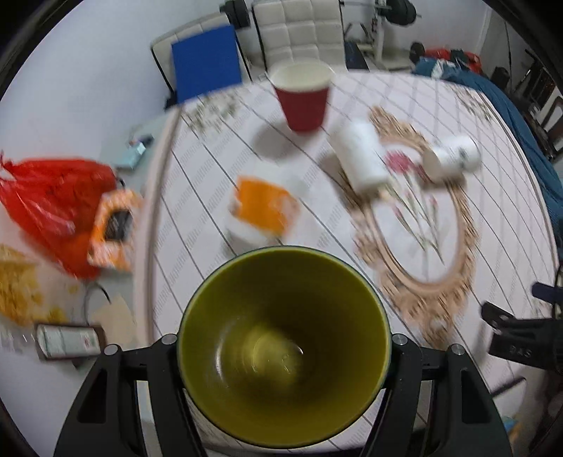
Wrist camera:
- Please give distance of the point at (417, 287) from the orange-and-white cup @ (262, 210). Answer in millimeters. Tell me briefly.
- ~211 millimetres
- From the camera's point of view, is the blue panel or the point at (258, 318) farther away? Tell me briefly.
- The blue panel lies farther out.
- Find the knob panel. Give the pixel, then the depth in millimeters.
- The camera can't see the knob panel from here.
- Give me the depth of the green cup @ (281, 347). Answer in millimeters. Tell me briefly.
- Looks like 120 millimetres.
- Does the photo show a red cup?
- Yes.
